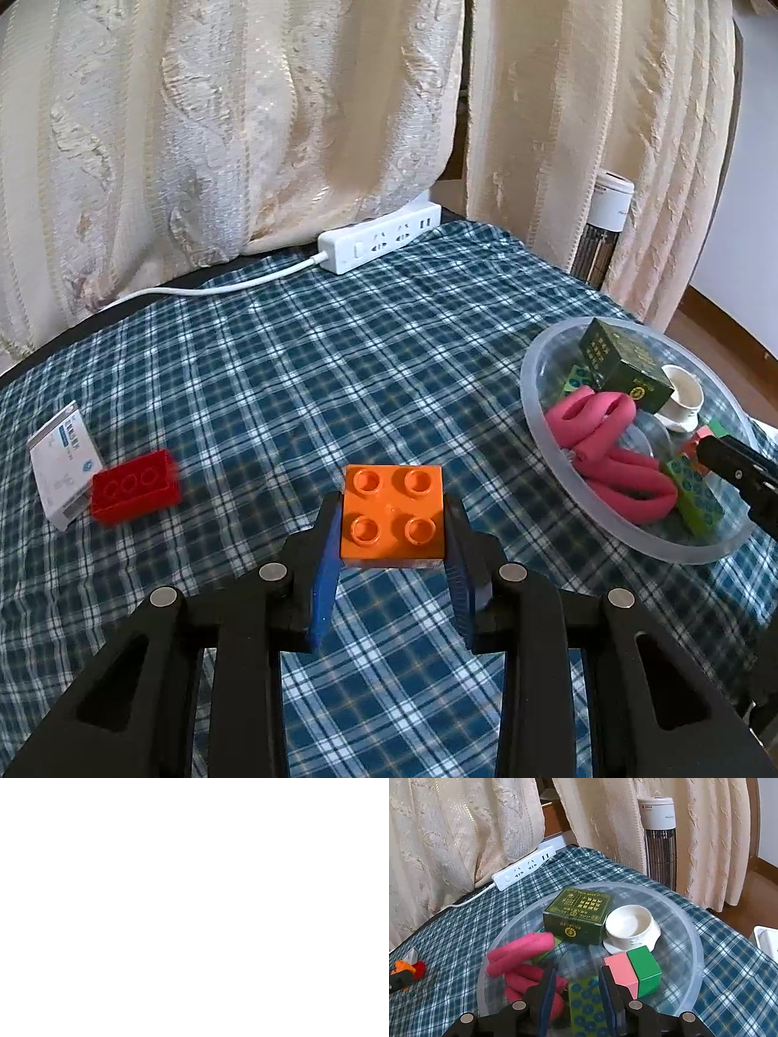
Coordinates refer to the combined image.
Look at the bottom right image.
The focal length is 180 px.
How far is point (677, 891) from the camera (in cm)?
79.9
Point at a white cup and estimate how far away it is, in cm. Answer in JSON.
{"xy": [631, 927], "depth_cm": 19.2}
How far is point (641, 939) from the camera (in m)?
0.166
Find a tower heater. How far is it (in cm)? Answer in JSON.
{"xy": [660, 836], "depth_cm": 46.4}
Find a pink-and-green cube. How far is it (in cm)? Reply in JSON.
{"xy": [635, 970], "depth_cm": 13.0}
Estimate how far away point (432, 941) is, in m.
0.352
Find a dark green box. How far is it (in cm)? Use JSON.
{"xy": [577, 912], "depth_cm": 18.9}
